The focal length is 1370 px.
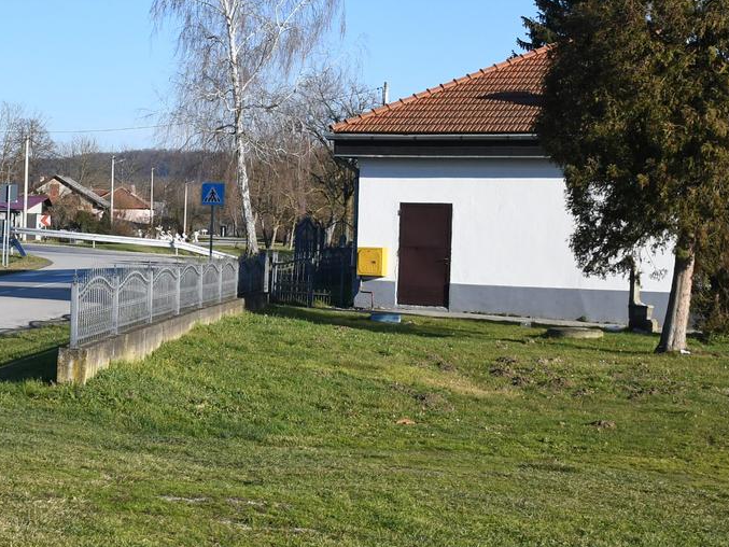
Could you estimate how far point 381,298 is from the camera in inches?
1203

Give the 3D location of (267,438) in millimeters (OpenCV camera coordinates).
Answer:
(-970, 1646, 13779)

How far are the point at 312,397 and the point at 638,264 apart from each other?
45.0ft

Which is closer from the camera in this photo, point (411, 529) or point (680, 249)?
point (411, 529)

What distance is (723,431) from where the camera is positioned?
16.2 m

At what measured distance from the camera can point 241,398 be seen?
15.8 m

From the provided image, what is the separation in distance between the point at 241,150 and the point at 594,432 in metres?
26.7

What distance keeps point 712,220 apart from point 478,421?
7146 mm

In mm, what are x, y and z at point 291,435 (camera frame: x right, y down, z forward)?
(-755, 1653, 14157)

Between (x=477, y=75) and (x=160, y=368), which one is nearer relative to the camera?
(x=160, y=368)

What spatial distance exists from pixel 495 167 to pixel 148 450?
63.3 ft

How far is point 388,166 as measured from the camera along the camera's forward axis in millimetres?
30445

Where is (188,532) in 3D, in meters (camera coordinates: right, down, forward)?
(-0.94, 1.38, 7.34)

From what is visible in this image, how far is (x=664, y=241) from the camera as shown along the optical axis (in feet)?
75.5

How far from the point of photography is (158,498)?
8.52 m

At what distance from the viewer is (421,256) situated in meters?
30.5

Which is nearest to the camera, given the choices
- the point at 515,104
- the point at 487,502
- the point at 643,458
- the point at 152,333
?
the point at 487,502

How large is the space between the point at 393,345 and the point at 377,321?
17.4 ft

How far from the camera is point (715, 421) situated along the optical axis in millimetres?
16937

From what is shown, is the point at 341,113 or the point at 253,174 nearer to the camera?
the point at 253,174

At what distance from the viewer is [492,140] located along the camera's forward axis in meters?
29.5

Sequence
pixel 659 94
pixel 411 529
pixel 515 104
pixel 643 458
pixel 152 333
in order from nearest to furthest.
pixel 411 529
pixel 643 458
pixel 152 333
pixel 659 94
pixel 515 104

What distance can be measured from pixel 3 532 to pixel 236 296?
18592 millimetres
